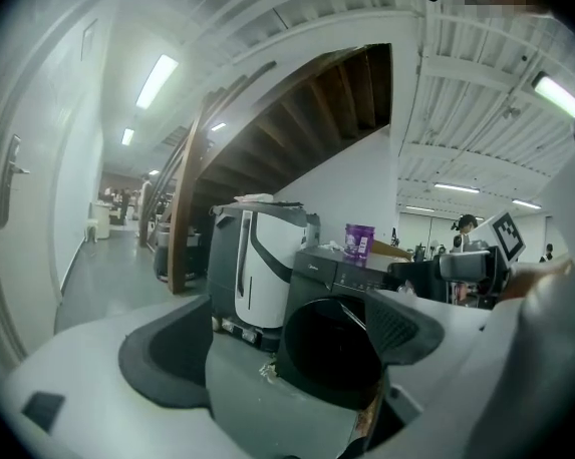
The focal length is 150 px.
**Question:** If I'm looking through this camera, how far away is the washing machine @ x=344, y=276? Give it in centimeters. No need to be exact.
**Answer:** The distance between the lens and the washing machine @ x=344, y=276 is 58 centimeters.

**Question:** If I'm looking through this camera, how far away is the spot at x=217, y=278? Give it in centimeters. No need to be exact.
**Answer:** The distance between the lens and the spot at x=217, y=278 is 103 centimeters.

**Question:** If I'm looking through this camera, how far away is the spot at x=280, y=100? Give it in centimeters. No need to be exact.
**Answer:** The distance between the lens and the spot at x=280, y=100 is 97 centimeters.

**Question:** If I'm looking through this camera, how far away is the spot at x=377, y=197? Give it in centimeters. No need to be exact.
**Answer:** The distance between the lens and the spot at x=377, y=197 is 174 centimeters.

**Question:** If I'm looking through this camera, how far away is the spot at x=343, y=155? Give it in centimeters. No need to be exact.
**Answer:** The distance between the lens and the spot at x=343, y=155 is 190 centimeters.

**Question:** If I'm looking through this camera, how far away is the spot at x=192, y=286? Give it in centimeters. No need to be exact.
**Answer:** The distance between the lens and the spot at x=192, y=286 is 161 centimeters.

